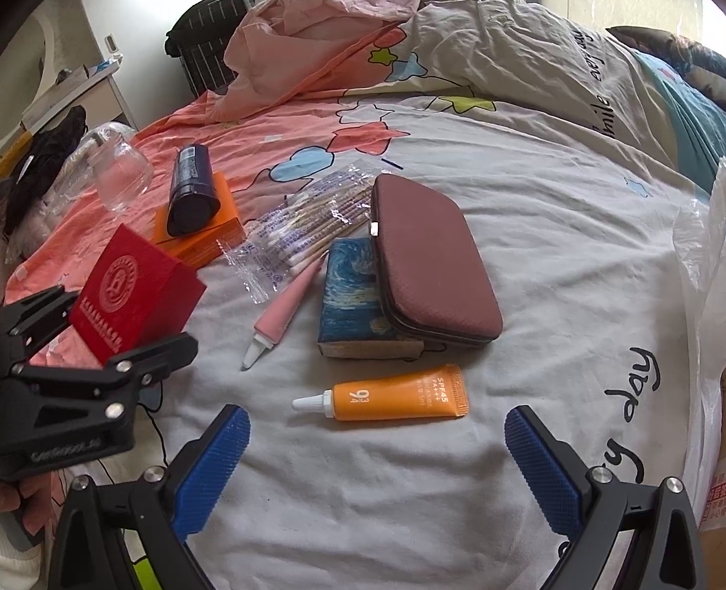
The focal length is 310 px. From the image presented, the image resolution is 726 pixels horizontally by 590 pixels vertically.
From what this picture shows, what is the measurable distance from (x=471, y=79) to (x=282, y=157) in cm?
24.8

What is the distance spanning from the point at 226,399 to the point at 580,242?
235 mm

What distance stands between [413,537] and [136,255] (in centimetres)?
18.7

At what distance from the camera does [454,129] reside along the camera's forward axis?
0.272 m

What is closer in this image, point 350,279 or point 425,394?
point 425,394

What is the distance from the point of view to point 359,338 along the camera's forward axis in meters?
0.128

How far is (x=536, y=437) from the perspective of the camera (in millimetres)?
78

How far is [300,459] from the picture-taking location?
0.120m

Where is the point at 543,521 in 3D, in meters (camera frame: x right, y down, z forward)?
(0.074, 0.091, 0.083)

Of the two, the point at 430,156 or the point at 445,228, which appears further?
the point at 430,156

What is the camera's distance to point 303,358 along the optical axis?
14.8 cm

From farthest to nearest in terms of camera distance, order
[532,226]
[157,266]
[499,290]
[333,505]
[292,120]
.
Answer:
[292,120] → [532,226] → [499,290] → [157,266] → [333,505]

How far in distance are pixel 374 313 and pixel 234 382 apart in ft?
0.274

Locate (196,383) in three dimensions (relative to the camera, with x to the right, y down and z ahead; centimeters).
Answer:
(-9.6, 4.9, 15.3)

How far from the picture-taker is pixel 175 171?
218mm

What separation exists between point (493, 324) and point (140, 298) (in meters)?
0.169

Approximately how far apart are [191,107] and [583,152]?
69.3cm

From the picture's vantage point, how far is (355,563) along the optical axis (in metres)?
0.090

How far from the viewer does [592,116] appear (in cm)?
23.4

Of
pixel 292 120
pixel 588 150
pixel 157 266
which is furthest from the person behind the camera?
pixel 292 120

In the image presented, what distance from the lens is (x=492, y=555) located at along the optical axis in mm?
80

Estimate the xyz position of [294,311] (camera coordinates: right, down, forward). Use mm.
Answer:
(-37, 9, 164)

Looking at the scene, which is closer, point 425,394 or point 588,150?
point 425,394
